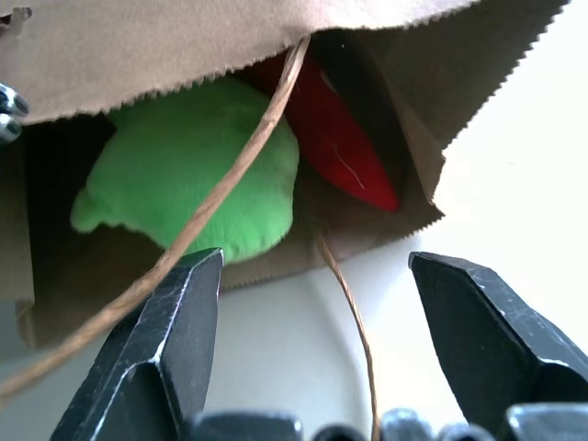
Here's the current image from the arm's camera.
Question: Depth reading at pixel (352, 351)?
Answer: Roughly 0.143 metres

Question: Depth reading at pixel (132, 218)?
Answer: Roughly 0.126 metres

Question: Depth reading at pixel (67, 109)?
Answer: Roughly 0.071 metres

